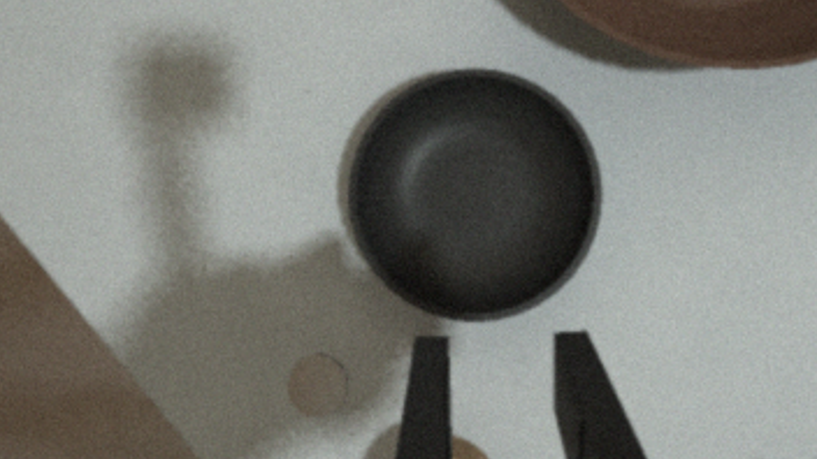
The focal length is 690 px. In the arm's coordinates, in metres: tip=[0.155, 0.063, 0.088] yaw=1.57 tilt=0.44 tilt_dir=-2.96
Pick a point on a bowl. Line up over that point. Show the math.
Bowl: at (474, 195)
Going straight down, the gripper lands at: (506, 322)
Gap right in the picture ~ -0.011 m
Gap up in the picture ~ 0.051 m
Picture right, in the arm's axes = (cos(yaw), sin(yaw)) = (cos(1.57), sin(1.57)) = (0.001, 1.000)
Picture up, in the arm's axes = (-sin(yaw), cos(yaw)) = (-1.000, 0.001)
Move = gap right * picture right + gap up * picture up = -0.011 * (0.001, 1.000) + 0.051 * (-1.000, 0.001) = (-0.051, -0.011) m
Target = tip + move = (0.155, 0.063) + (-0.051, -0.011) = (0.104, 0.052) m
Length of the move = sqrt((-0.051)**2 + (-0.011)**2) = 0.052 m
Already lined up (within 0.02 m)? 0.052 >= 0.02, so no
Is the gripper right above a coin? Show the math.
Coin: at (319, 385)
Going straight down, the gripper lands at: (506, 322)
Gap right in the picture ~ -0.076 m
Gap up in the picture ~ -0.022 m
Picture right, in the arm's axes = (cos(yaw), sin(yaw)) = (cos(1.57), sin(1.57)) = (0.001, 1.000)
Picture up, in the arm's axes = (-sin(yaw), cos(yaw)) = (-1.000, 0.001)
Move = gap right * picture right + gap up * picture up = -0.076 * (0.001, 1.000) + (-0.022) * (-1.000, 0.001) = (0.022, -0.076) m
Target = tip + move = (0.155, 0.063) + (0.022, -0.076) = (0.177, -0.013) m
Length of the move = sqrt(0.022**2 + (-0.076)**2) = 0.079 m
Lined up (within 0.02 m)? 0.079 >= 0.02, so no
